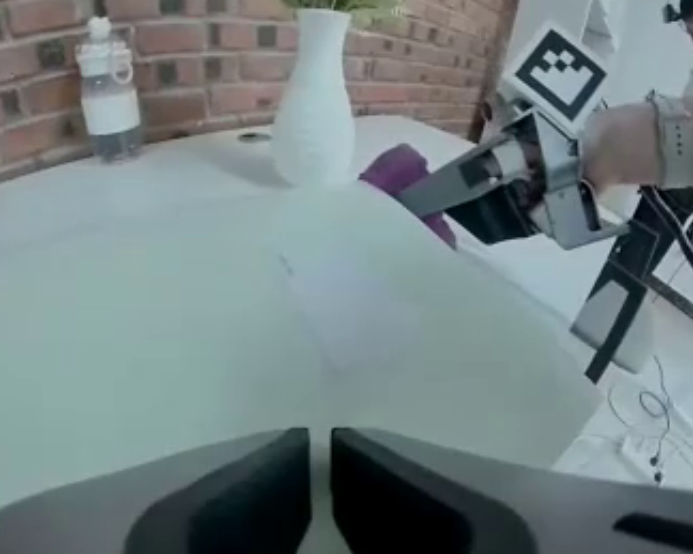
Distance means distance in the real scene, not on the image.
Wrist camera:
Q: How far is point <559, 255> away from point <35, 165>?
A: 30.0 in.
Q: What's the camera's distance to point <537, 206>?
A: 9.3 in.
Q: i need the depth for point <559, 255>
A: 14.6 in.
